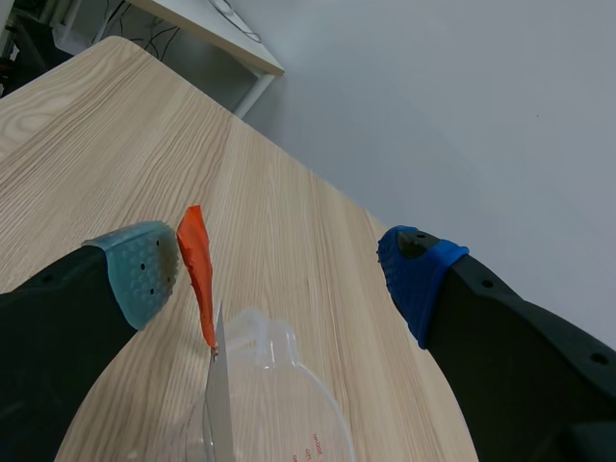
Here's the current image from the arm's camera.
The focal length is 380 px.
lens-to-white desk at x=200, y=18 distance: 0.88 m
